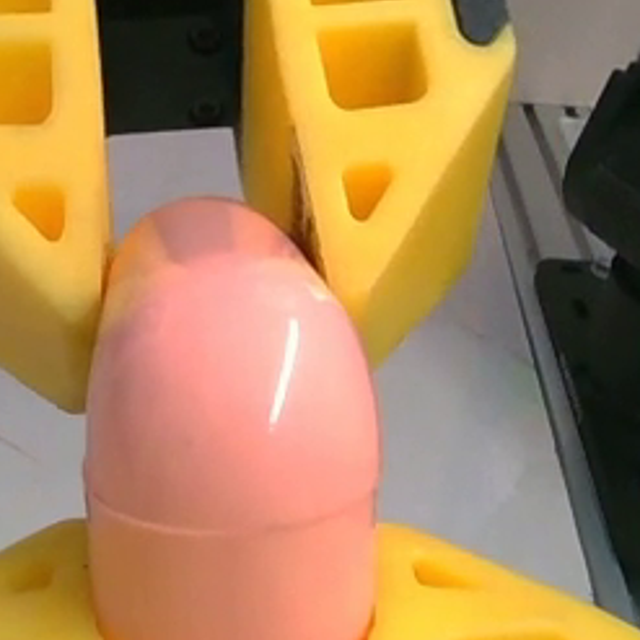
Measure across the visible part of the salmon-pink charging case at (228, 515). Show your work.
Actual span ≈ 1.9 cm
Edges: (89, 515), (371, 515)
Span in the image = 371 − 89 = 282 px
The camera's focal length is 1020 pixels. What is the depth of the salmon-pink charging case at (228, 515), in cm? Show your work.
Depth = focal length × actual span / span in the image = 1020 × 1.9 / 282 = 6.9 cm
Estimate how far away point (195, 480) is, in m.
0.064
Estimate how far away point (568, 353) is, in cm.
47.2
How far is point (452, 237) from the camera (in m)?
0.107
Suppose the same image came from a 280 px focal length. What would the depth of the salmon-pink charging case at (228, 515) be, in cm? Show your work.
Depth = focal length × actual span / span in the image = 280 × 1.9 / 282 = 1.9 cm
